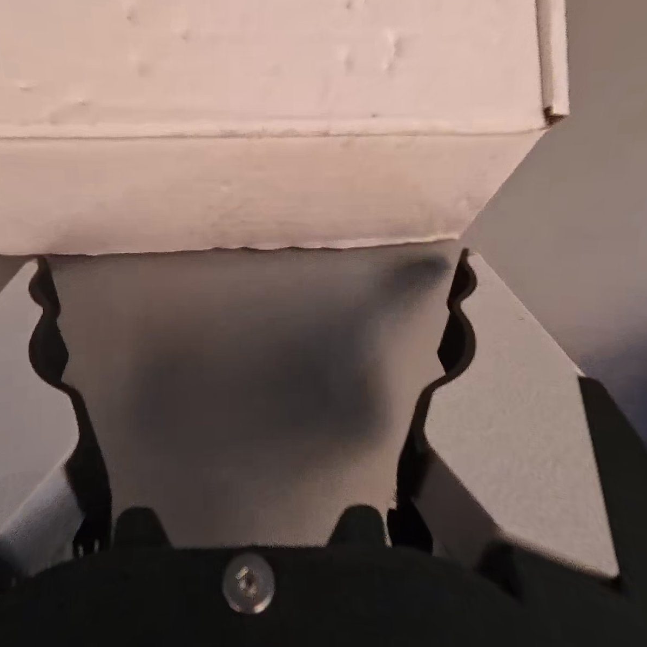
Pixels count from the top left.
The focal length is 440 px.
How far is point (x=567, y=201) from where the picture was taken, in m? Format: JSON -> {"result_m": 0.165}
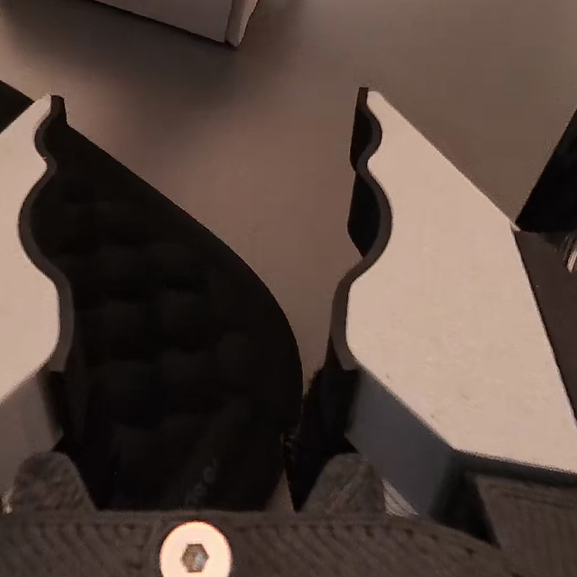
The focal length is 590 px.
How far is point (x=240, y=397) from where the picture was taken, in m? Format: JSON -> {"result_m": 0.166}
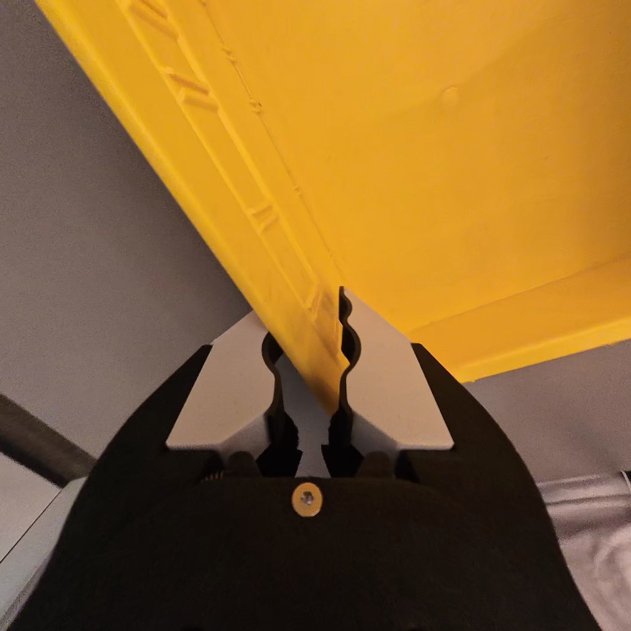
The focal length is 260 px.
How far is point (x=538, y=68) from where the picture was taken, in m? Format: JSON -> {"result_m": 0.129}
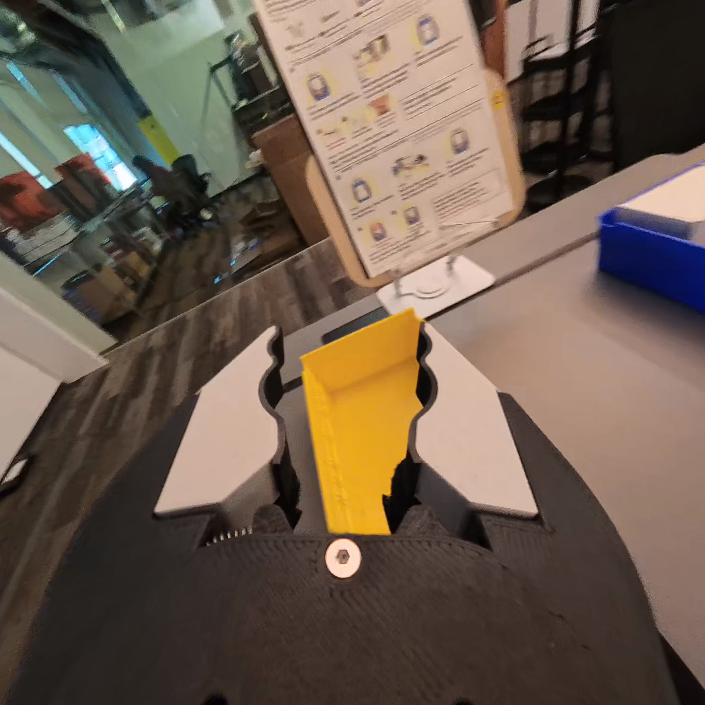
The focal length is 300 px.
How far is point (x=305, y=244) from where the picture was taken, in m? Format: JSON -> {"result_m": 2.939}
